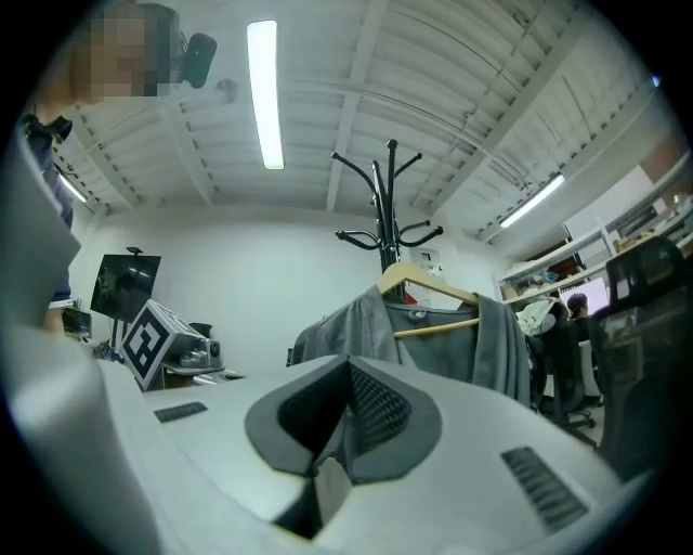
Prompt: Kindly provide the distance between the point at column 331, row 173 and the point at column 234, row 259. (Unit: meters)
Response: 1.5 meters.

Prompt: Kindly provide the distance between the point at column 211, row 249 and the point at column 329, row 243. (Unit: meters)
Response: 1.5 meters.

Prompt: Kindly provide the distance between the point at column 487, row 172 and the point at column 257, row 297. (Unit: meters)
Response: 3.1 meters.

